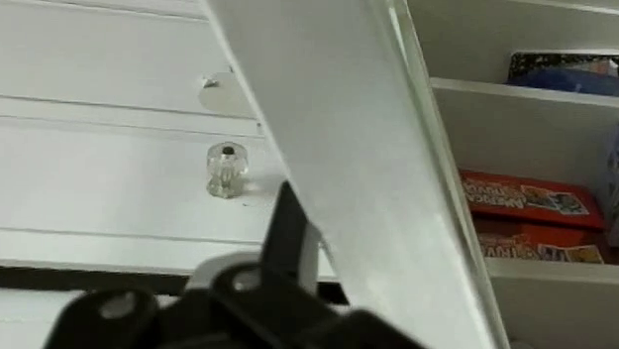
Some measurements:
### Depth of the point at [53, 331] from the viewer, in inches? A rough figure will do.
4 in

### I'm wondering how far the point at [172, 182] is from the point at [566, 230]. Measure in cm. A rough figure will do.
50 cm

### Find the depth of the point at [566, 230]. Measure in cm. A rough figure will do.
81 cm

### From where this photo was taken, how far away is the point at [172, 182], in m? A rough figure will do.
0.49 m

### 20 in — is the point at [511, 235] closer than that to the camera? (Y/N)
N

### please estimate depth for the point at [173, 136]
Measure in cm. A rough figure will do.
53 cm

